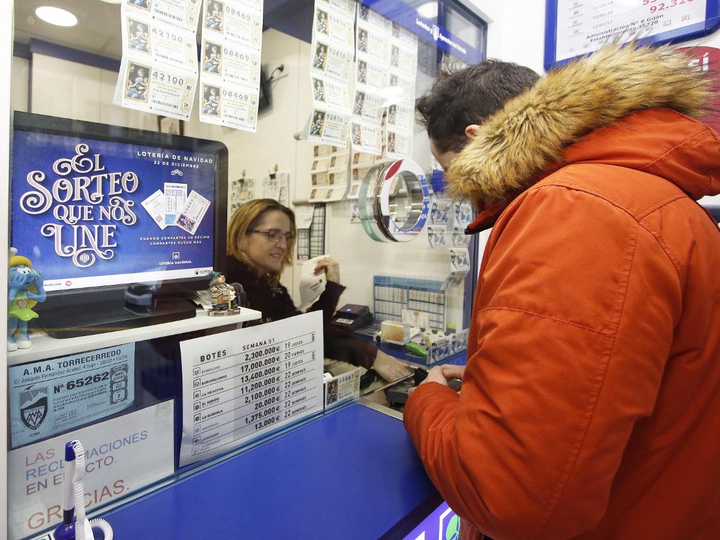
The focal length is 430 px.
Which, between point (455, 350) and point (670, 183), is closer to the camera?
point (670, 183)

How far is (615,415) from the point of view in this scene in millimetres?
548

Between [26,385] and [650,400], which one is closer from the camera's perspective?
[650,400]

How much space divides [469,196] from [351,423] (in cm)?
66

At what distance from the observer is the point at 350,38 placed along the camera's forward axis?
47.8 inches

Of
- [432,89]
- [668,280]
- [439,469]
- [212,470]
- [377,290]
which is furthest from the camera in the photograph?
[377,290]

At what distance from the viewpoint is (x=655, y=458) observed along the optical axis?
65 centimetres

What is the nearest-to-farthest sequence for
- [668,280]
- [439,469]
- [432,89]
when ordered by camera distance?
[668,280] < [439,469] < [432,89]

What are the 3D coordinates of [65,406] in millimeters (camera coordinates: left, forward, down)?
(522, 752, 242)

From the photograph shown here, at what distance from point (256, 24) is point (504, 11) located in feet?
4.60

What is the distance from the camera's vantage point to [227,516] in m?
0.75

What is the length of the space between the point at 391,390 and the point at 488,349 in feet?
2.40

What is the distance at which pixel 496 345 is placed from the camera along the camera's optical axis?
590 mm

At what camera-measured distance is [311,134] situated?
3.72 feet

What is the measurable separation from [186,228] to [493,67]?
820 millimetres

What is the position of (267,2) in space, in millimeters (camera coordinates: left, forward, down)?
(219, 1010, -634)

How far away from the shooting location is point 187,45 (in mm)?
840

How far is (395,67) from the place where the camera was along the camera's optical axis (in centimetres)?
142

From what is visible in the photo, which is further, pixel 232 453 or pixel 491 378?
pixel 232 453

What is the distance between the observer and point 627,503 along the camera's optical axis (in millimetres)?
673

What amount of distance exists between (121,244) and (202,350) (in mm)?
266

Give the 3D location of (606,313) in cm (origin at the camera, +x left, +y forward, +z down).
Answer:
(-31, 54, 6)

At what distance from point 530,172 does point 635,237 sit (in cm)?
19
